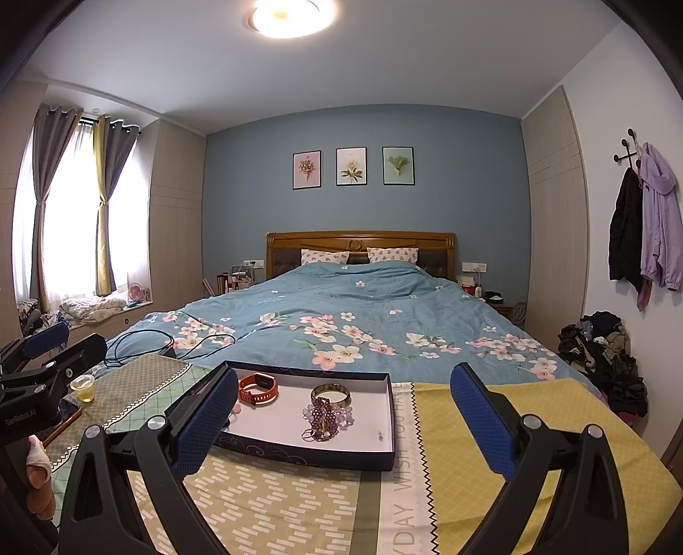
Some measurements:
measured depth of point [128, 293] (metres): 1.99
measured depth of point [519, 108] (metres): 1.64
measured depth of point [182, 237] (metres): 2.43
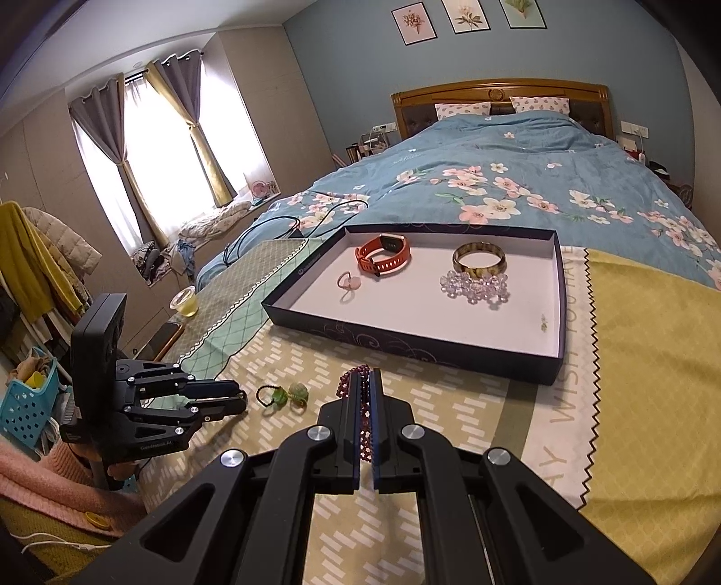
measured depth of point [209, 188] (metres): 2.12
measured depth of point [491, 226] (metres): 0.29
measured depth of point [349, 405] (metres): 0.10
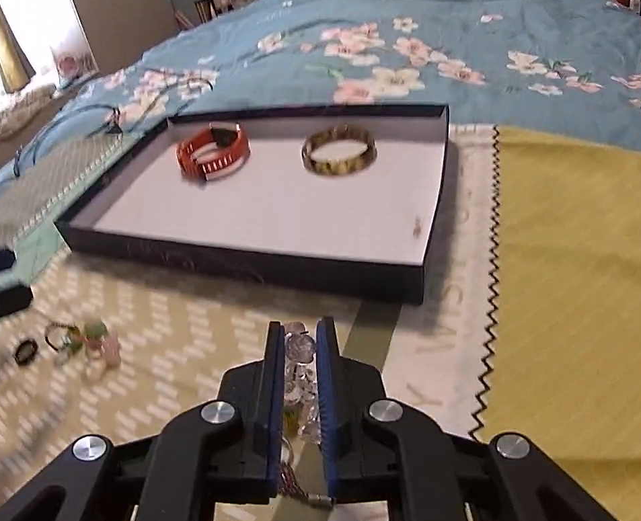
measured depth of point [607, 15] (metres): 0.83
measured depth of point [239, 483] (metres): 0.07
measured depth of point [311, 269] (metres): 0.22
